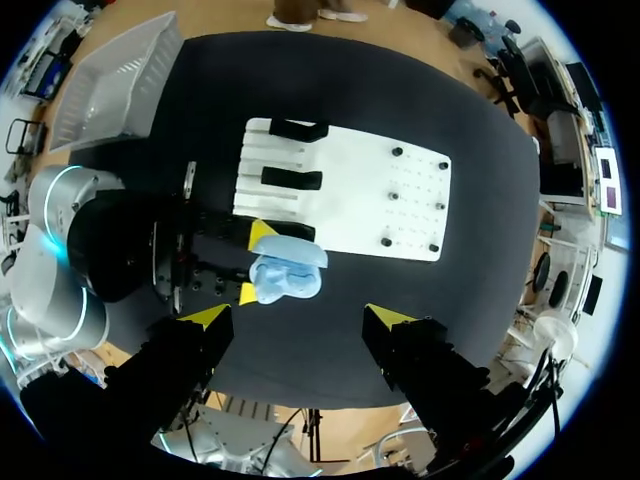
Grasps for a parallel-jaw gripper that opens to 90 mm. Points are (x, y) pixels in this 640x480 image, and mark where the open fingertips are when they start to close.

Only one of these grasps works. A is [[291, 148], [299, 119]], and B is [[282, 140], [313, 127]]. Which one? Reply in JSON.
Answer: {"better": "A", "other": "too_narrow"}

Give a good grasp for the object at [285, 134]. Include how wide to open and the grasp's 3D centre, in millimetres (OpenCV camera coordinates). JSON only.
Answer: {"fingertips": [[295, 149], [300, 118]], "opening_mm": 41, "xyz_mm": [-10, -121, 237]}

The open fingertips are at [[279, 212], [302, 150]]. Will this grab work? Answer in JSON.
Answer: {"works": false, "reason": "blocked"}

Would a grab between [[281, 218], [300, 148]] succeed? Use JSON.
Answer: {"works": false, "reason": "blocked"}

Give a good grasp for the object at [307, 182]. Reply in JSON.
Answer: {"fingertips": [[258, 169], [325, 190]]}

